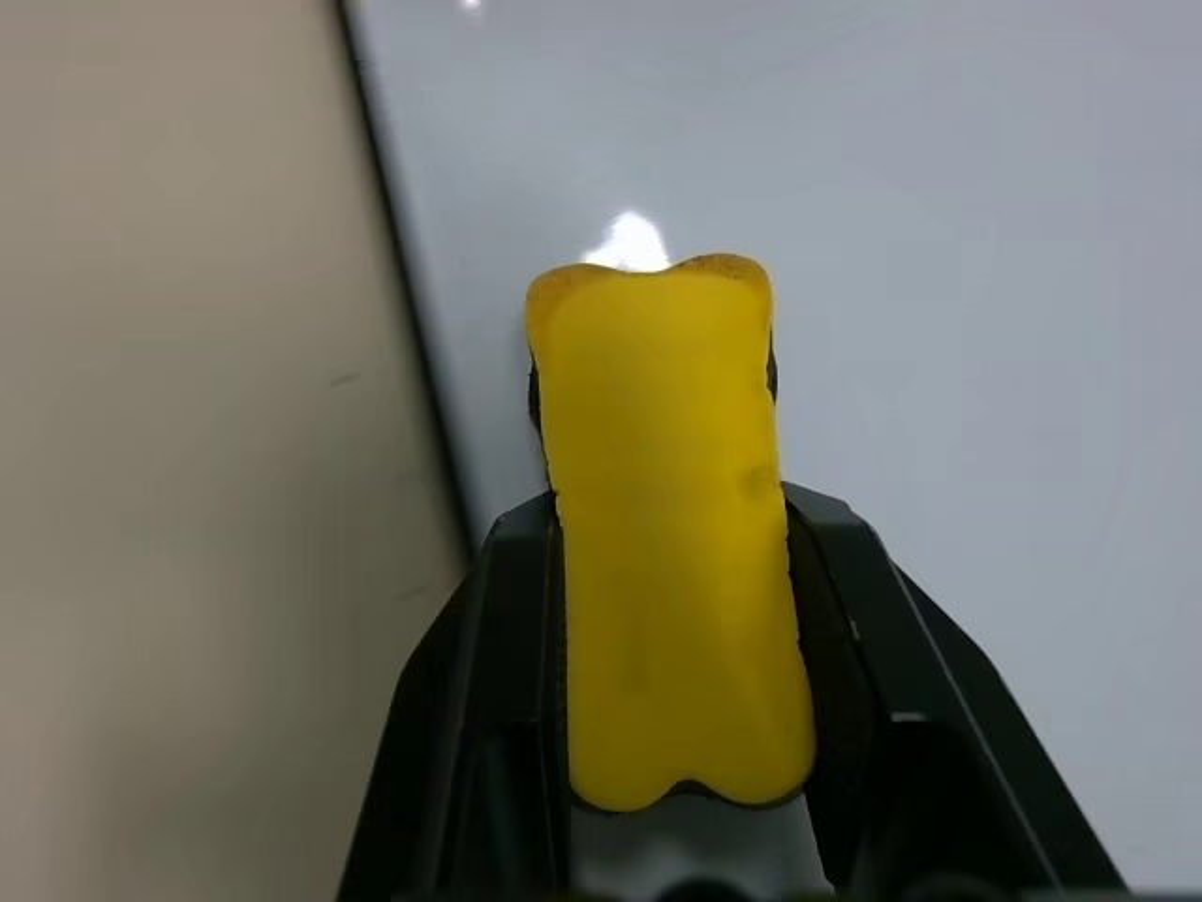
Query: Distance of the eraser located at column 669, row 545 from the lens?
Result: It's roughly 8 centimeters from the lens.
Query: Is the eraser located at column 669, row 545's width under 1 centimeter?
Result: no
